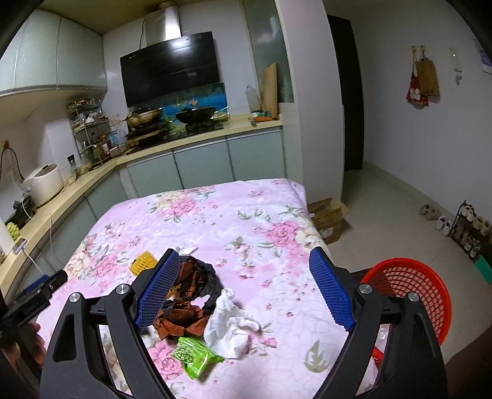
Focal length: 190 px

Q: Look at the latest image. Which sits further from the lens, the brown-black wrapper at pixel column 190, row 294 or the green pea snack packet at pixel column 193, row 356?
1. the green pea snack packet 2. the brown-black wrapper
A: 2. the brown-black wrapper
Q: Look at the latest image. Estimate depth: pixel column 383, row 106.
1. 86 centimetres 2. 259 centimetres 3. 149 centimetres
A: 3. 149 centimetres
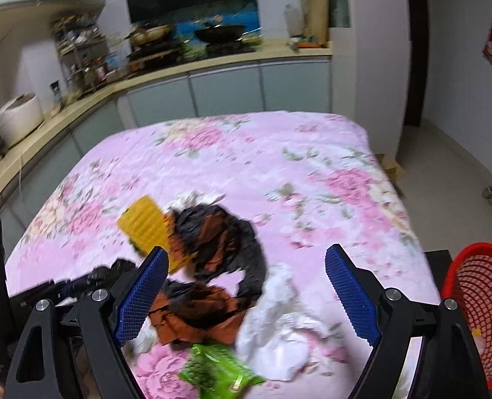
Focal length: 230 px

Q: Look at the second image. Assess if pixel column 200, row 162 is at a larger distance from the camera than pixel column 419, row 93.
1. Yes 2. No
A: 2. No
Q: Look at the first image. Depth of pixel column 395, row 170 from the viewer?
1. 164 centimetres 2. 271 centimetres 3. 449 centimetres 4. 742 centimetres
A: 1. 164 centimetres
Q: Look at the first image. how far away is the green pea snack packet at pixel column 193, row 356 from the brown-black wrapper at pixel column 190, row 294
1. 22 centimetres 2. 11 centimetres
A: 2. 11 centimetres
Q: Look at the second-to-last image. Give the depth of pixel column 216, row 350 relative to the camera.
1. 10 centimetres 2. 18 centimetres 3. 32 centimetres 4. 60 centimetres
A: 2. 18 centimetres
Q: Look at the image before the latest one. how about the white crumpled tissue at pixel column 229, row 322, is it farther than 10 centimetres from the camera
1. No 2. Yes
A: 2. Yes
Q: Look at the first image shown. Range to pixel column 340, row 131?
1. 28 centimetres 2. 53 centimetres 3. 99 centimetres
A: 3. 99 centimetres
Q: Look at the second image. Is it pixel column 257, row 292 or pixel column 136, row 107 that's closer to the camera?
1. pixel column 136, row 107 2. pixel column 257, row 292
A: 2. pixel column 257, row 292
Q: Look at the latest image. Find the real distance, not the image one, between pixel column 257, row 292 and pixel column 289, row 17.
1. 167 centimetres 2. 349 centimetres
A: 1. 167 centimetres
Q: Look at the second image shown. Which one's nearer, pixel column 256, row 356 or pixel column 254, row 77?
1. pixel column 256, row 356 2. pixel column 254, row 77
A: 1. pixel column 256, row 356
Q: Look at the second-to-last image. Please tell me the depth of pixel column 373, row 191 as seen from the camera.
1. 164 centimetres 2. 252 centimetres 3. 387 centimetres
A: 1. 164 centimetres
